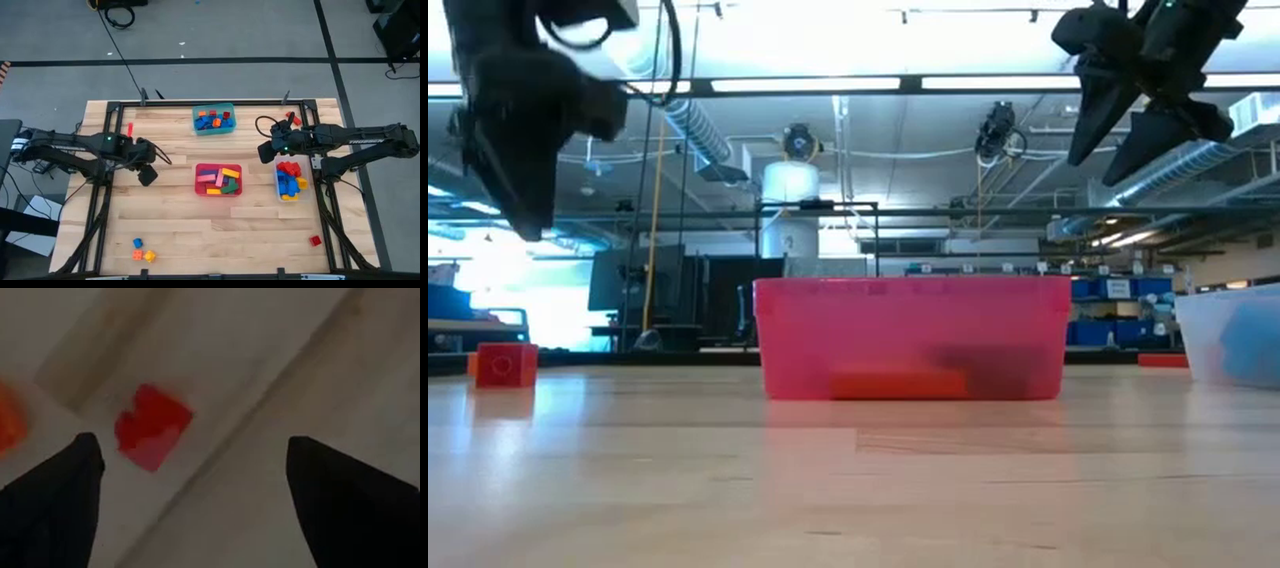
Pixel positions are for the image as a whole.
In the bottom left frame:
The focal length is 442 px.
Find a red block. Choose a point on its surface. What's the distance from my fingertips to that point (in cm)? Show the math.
Where the fingertips would meet: pixel (201, 459), depth ≈ 11.0 cm
Red block: pixel (154, 424), depth ≈ 18.9 cm
Ahead = object depth - fingertip depth = 18.9 - 11.0 = 7.9 cm
Right of the fingertips ≈ -1.3 cm
Down from the fingertips ≈ -0.1 cm
Distance = sqrt(ahead^2 + right^2 + down^2) = sqrt(7.9^2 + (-1.3)^2 + (-0.1)^2) = 8.0 cm
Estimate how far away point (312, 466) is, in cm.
9.3
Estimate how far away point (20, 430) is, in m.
0.205
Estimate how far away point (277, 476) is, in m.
0.225
